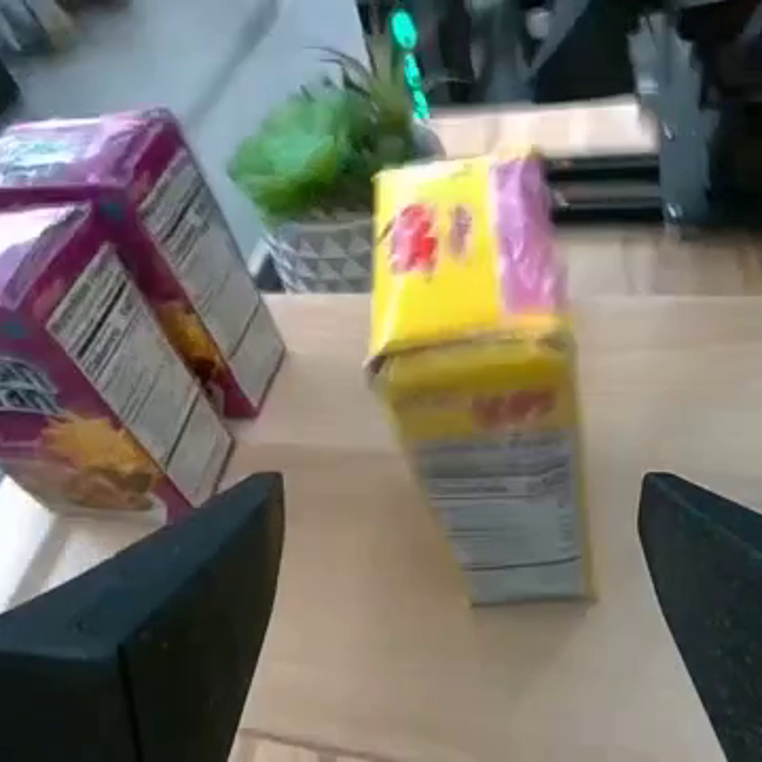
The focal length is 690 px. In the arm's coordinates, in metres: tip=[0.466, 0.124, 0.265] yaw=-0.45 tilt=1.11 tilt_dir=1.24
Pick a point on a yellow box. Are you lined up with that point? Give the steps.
Yellow box: at (481, 382)
Going straight down, the gripper lands at: (542, 740)
Error right in the image ≈ 0.003 m
Error up in the image ≈ 0.029 m
Image right, in the arm's axes = (cos(yaw), sin(yaw)) = (cos(-0.45), sin(-0.45)) = (0.900, -0.435)
Image up, in the arm's axes = (-sin(yaw), cos(yaw)) = (0.435, 0.900)
Move = error right · image right + error up · image up = 0.003 · (0.900, -0.435) + 0.029 · (0.435, 0.900) = (0.015, 0.025) m
New position = tip + move = (0.466, 0.124) + (0.015, 0.025) = (0.481, 0.149) m
Length of the move = √(0.015² + 0.025²) = 0.029 m
Lined up (within 0.02 m)? 0.029 ≥ 0.02, so no
